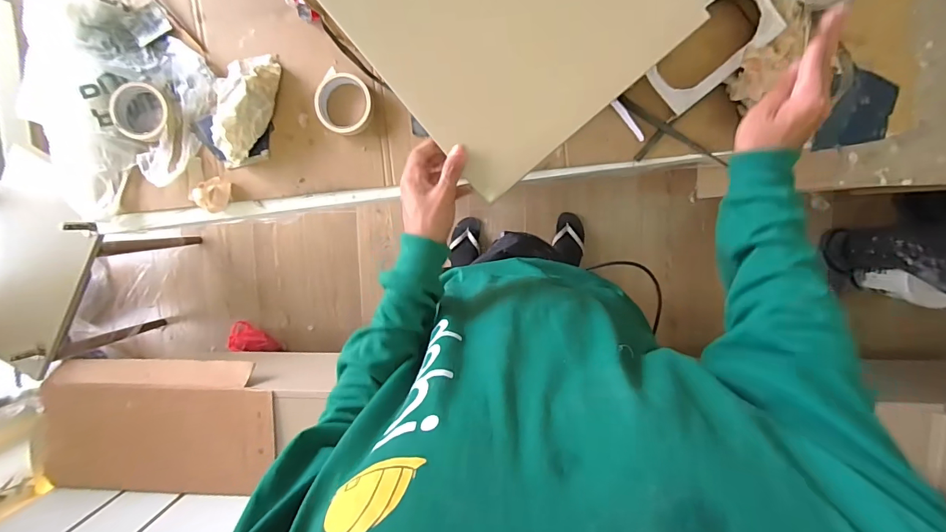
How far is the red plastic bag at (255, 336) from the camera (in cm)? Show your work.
Edge pixels: (226, 347), (283, 347)
Actual size ≈ 21.3 cm
Apparent size = 283 − 226 = 57 px
Focal length ≈ 420 px
Depth = focal length × actual size ÷ apparent size = 420 × 21.3 ÷ 57 = 156.9 cm
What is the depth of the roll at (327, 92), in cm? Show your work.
Edge pixels: (343, 72), (343, 135)
Actual size ≈ 10.6 cm
Apparent size = 135 − 72 = 63 px
Depth = focal length × actual size ÷ apparent size = 420 × 10.6 ÷ 63 = 70.7 cm
